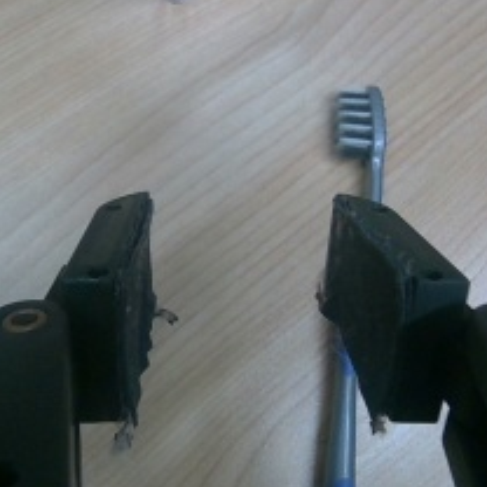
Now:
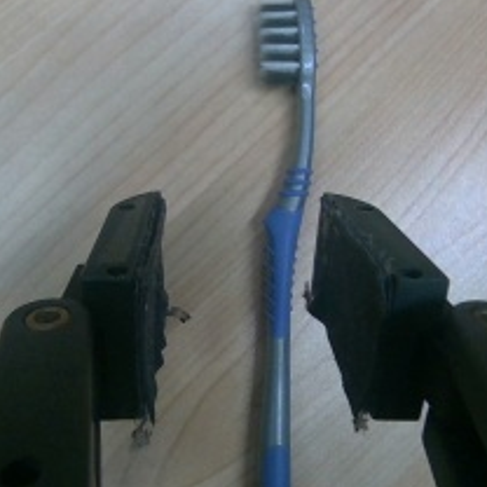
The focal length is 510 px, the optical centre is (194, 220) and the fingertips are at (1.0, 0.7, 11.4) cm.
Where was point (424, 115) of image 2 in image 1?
[474, 195]
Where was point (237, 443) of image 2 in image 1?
[303, 478]
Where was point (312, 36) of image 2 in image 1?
[383, 120]
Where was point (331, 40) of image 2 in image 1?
[395, 127]
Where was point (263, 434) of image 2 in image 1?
[329, 468]
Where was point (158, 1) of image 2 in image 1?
[251, 82]
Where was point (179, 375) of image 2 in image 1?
[250, 407]
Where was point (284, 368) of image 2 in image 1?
[351, 405]
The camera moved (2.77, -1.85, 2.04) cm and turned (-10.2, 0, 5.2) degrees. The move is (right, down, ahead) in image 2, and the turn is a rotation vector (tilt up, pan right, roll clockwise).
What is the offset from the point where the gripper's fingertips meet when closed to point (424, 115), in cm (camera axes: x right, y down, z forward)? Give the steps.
Match in image 1: (474, 195)
Lens distortion: small
With the camera's turn undone = (474, 195) rotated by (10.2, 0, -5.2) degrees = (475, 76)
Shift in x = 475 - 424 = 51 px
Pixels from centre = 475 - 194 = 281 px
Depth = (focal length × move right - pixels from centre × move ahead) / shift = (510 × 2.77 - 281 × 2.04) / 51 = (1412.7 - 573.24) / 51 = 839.46 / 51 = 16.5 cm
Right of the camera = (x - centre x) × depth / focal length = (424 - 194) × 16.5 / 510 = 7.4 cm
Down from the camera = (y - centre y) × depth / focal length = (115 - 220) × 16.5 / 510 = -3.4 cm
Offset = (right, down, depth) - fingertips = (7.4, -3.4, 16.5) - (1.0, 0.7, 11.4) = (6.4, -4.1, 5.1) cm
Between the fingers? no
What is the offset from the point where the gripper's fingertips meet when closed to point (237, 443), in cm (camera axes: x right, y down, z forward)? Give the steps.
Match in image 1: (303, 478)
Lens distortion: small
With the camera's turn undone = (303, 478) rotated by (10.2, 0, -5.2) degrees = (313, 363)
Shift in y = 363 - 443 = -80 px
Pixels from centre = 363 - 220 = 143 px
Depth = (focal length × move down - pixels from centre × move ahead) / shift = (510 × (-1.85) - 143 × 2.04) / (-80) = (-943.5 - 291.72) / (-80) = -1235.22 / (-80) = 15.4 cm
Right of the camera = (x - centre x) × depth / focal length = (237 - 194) × 15.4 / 510 = 1.3 cm
Down from the camera = (y - centre y) × depth / focal length = (443 - 220) × 15.4 / 510 = 6.7 cm
Offset = (right, down, depth) - fingertips = (1.3, 6.7, 15.4) - (1.0, 0.7, 11.4) = (0.3, 6.0, 4.0) cm
Between the fingers? no
